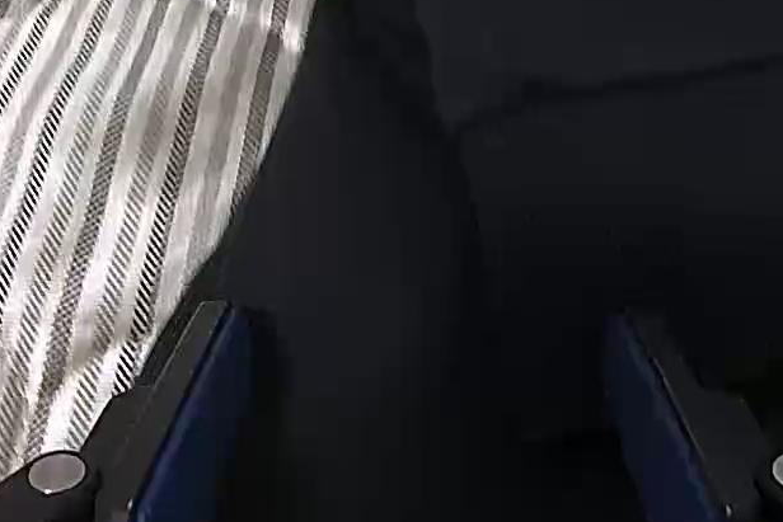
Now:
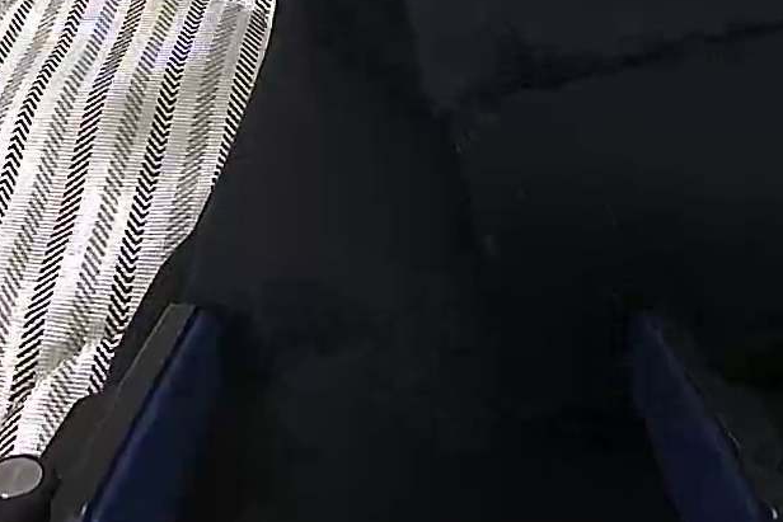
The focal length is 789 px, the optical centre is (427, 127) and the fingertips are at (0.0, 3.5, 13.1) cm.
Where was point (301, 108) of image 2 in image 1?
[325, 124]
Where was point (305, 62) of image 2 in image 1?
[328, 81]
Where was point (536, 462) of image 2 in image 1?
[533, 465]
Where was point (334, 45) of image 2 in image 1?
[354, 66]
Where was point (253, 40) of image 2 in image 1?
[270, 56]
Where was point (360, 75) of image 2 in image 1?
[376, 94]
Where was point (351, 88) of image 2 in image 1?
[367, 107]
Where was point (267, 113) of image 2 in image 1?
[292, 128]
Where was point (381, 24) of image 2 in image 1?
[398, 47]
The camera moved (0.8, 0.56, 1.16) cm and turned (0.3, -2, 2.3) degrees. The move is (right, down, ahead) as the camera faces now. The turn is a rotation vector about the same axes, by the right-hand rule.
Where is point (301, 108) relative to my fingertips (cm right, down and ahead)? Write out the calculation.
Match in image 1: (325, 124)
Lens distortion: small
With the camera's turn undone = (325, 124) rotated by (-0.3, 2, -2.3) degrees = (353, 132)
Disparity in x = 353 - 301 = 52 px
Pixels from centre = 353 - 427 = -74 px
Depth = (focal length * move right - pixels from centre * move ahead) / disparity = (789 * 0.8 - (-74) * 1.16) / 52 = (631.2 - (-85.84)) / 52 = 717.04 / 52 = 13.8 cm
Right of the camera = (x - centre x) * depth / focal length = (301 - 427) * 13.8 / 789 = -2.2 cm
Down from the camera = (y - centre y) * depth / focal length = (108 - 127) * 13.8 / 789 = -0.3 cm
From the fingertips = (right, down, depth) - fingertips = (-2.2, -0.3, 13.8) - (0.0, 3.5, 13.1) = (-2.2, -3.8, 0.7) cm
Would the fingertips close on that exact spot? no
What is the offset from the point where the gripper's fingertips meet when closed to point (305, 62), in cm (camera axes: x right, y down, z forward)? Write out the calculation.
Match in image 1: (328, 81)
Lens distortion: small
With the camera's turn undone = (328, 81) rotated by (-0.3, 2, -2.3) degrees = (354, 89)
Disparity in x = 354 - 305 = 49 px
Pixels from centre = 354 - 427 = -73 px
Depth = (focal length * move right - pixels from centre * move ahead) / disparity = (789 * 0.8 - (-73) * 1.16) / 49 = (631.2 - (-84.68)) / 49 = 715.88 / 49 = 14.6 cm
Right of the camera = (x - centre x) * depth / focal length = (305 - 427) * 14.6 / 789 = -2.3 cm
Down from the camera = (y - centre y) * depth / focal length = (62 - 127) * 14.6 / 789 = -1.2 cm
From the fingertips = (right, down, depth) - fingertips = (-2.3, -1.2, 14.6) - (0.0, 3.5, 13.1) = (-2.3, -4.7, 1.5) cm
Would the fingertips close on that exact spot? no
